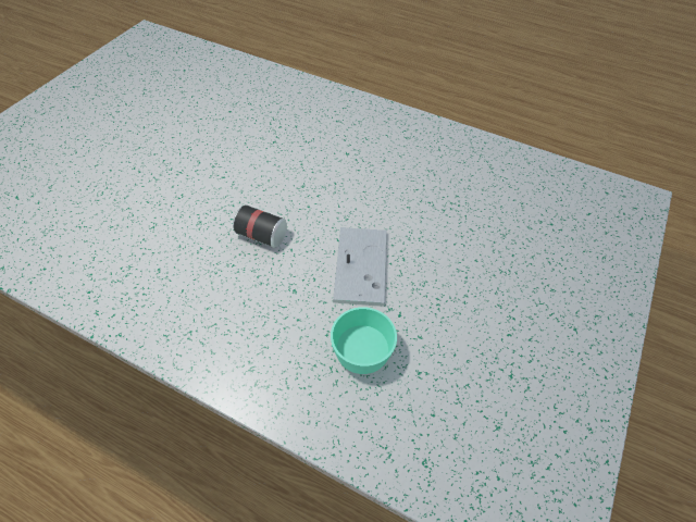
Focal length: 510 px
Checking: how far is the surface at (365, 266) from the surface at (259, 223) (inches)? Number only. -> 10
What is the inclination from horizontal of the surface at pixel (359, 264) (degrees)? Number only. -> 0
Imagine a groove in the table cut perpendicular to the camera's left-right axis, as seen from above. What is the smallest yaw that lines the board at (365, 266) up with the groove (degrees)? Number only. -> 2
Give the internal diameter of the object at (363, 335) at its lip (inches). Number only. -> 5
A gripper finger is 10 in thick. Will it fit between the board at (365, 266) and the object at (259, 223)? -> Nope.
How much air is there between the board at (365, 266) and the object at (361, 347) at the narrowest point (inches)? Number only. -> 2
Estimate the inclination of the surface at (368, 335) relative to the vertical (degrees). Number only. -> 90
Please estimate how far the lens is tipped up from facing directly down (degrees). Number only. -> 37
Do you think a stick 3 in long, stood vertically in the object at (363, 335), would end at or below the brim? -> Nope.
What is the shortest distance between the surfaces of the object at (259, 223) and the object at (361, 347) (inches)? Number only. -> 10
